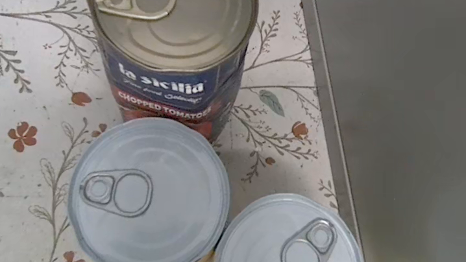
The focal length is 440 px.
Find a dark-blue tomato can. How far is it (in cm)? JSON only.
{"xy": [172, 28], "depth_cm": 19.0}
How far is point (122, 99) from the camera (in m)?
0.225
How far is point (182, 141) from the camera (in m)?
0.220
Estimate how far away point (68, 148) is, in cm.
26.8
